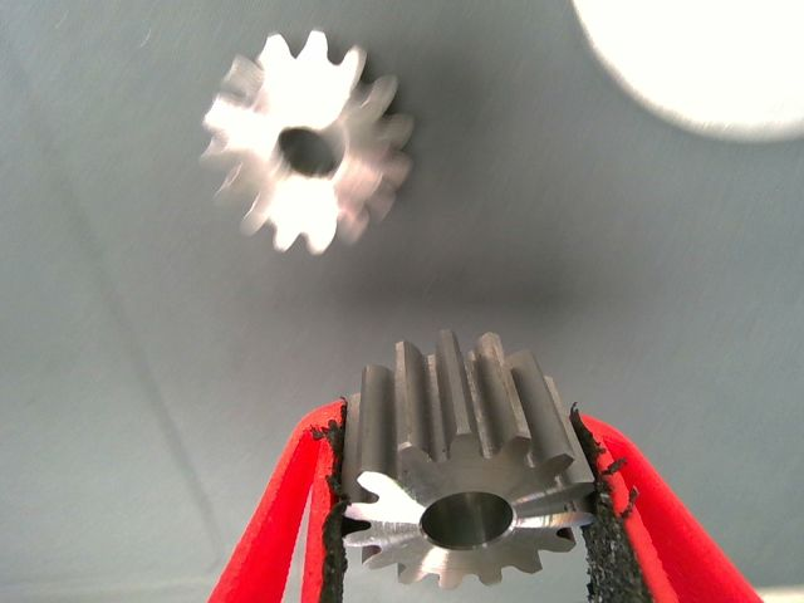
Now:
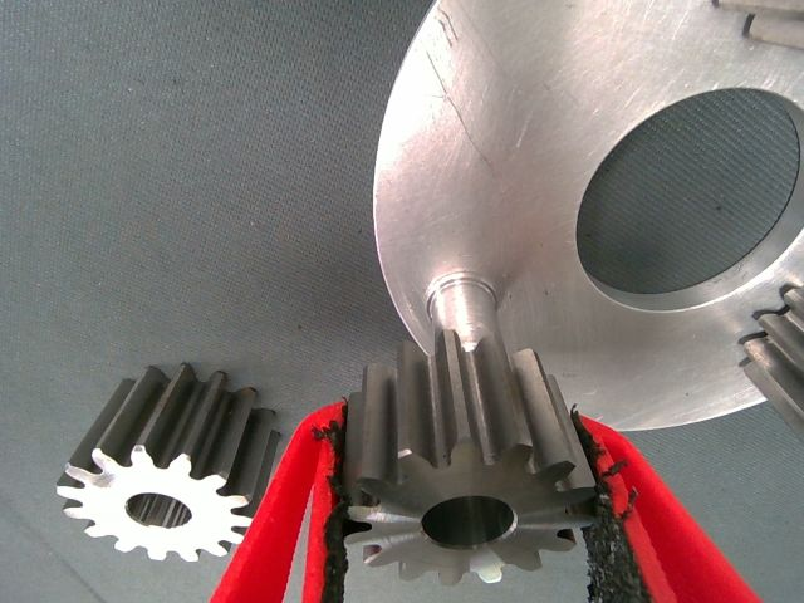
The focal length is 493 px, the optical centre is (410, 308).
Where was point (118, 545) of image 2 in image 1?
[249, 215]
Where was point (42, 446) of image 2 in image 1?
[151, 162]
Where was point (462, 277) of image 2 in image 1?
out of view
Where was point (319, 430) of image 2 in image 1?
on the gripper
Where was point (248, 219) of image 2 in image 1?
out of view
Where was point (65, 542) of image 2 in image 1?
[144, 320]
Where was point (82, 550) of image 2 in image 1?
[158, 335]
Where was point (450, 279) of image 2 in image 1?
out of view
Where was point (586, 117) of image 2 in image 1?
out of view
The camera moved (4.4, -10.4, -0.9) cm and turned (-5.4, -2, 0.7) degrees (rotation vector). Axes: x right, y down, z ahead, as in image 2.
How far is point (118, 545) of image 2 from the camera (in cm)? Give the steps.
In image 1: (249, 215)
Lens distortion: small
With the camera's turn undone = (249, 215) rotated by (5.4, 2, -0.7) degrees = (263, 169)
Shift in y = 169 − 545 = -376 px
Pixels from centre = 169 − 308 = -139 px
Depth = (focal length × move down − pixels from centre × move ahead) ÷ shift = (493 × (-10.4) − (-139) × (-0.9)) ÷ (-376) = (-5127.2 − 125.1) ÷ (-376) = -5252.3 ÷ (-376) = 14.0 cm
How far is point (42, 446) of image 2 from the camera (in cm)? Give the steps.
In image 1: (151, 162)
Lens distortion: small
With the camera's turn undone = (151, 162) rotated by (5.4, 2, -0.7) degrees = (163, 116)
Shift in y = 116 − 446 = -330 px
Pixels from centre = 116 − 308 = -192 px
Depth = (focal length × move down − pixels from centre × move ahead) ÷ shift = (493 × (-10.4) − (-192) × (-0.9)) ÷ (-330) = (-5127.2 − 172.8) ÷ (-330) = -5300 ÷ (-330) = 16.1 cm
